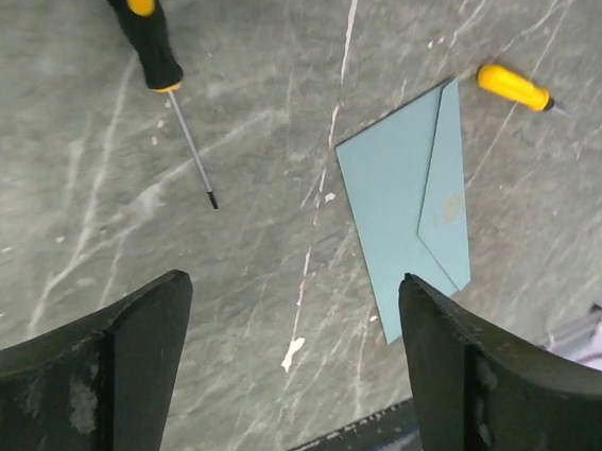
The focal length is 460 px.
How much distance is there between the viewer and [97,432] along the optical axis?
0.283 feet

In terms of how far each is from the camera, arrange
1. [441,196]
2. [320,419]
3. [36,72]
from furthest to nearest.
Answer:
[320,419]
[441,196]
[36,72]

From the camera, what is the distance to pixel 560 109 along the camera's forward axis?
1.370 feet

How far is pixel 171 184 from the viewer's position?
0.816 ft

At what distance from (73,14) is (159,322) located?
0.147 metres

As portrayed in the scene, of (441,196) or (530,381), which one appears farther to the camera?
(441,196)

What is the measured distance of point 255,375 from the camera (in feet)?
1.160

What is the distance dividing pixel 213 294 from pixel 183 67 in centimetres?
14.2

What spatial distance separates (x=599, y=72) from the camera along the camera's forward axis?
0.435 meters

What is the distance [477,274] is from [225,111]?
1.107 feet

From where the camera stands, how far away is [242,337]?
329 millimetres

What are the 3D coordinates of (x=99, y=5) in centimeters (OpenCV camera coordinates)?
(-8.6, -9.4, 19.6)

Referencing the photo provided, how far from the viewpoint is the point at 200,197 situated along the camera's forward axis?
0.859 feet

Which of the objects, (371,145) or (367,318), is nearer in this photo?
(371,145)

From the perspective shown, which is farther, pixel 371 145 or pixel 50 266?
pixel 371 145

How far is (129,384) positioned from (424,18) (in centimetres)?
28.1

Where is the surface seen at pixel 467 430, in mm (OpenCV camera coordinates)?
(31, 38, 84)

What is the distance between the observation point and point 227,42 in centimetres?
23.2

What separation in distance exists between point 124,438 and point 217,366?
9.31 inches

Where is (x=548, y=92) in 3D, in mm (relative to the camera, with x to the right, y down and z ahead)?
(222, -119, 402)

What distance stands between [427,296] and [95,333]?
0.077 m

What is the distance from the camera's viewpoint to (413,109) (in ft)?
1.043

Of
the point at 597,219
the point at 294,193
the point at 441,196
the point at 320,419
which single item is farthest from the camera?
the point at 597,219
